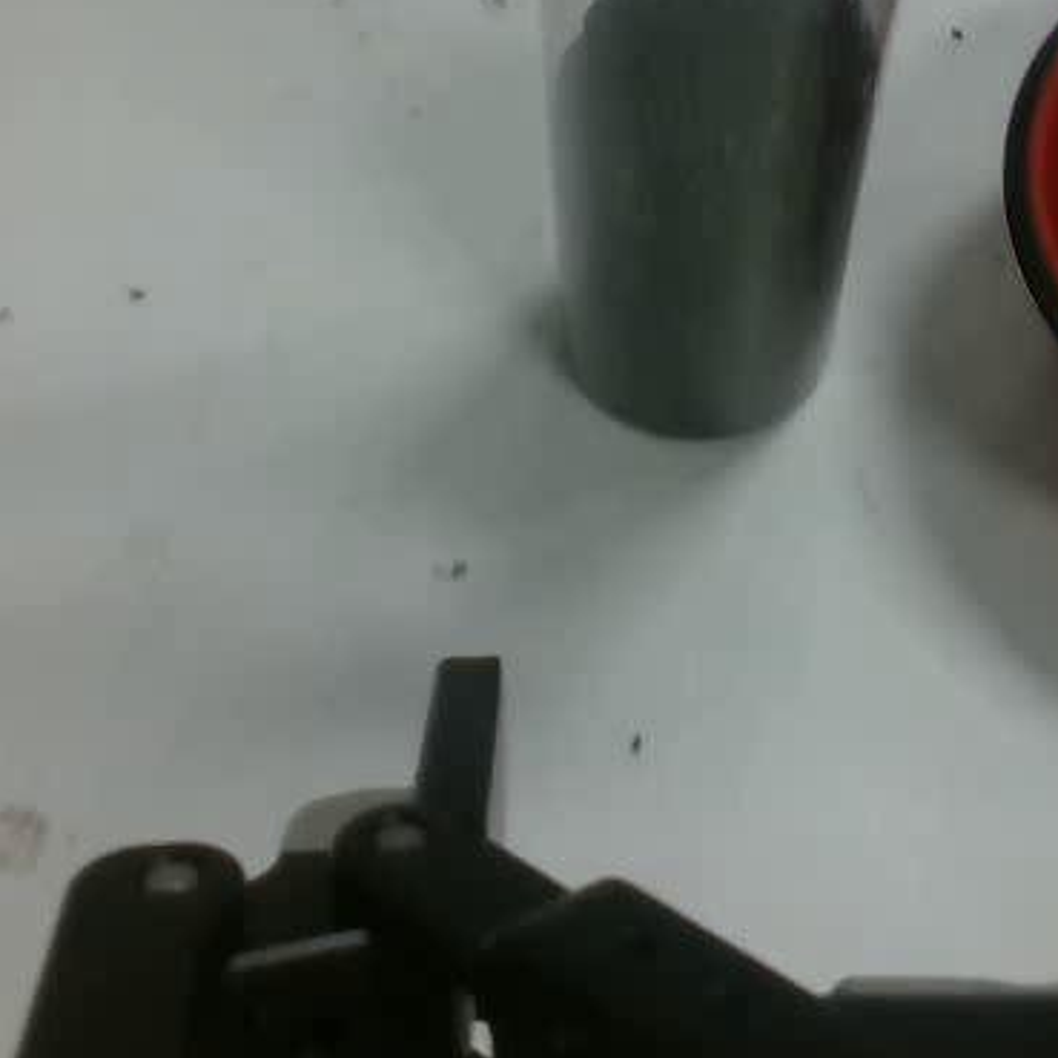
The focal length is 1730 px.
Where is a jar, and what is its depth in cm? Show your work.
Pixel: (726, 87)
Edges: (546, 75), (878, 75)
Size in pixels = 878 - 546 = 332 px
True size ~ 5.8 cm
Depth = focal length * true size / size in pixels = 1730 * 5.8 / 332 = 30.2 cm
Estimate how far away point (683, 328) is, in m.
0.351
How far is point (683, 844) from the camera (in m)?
0.349
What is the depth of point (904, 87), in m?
0.443
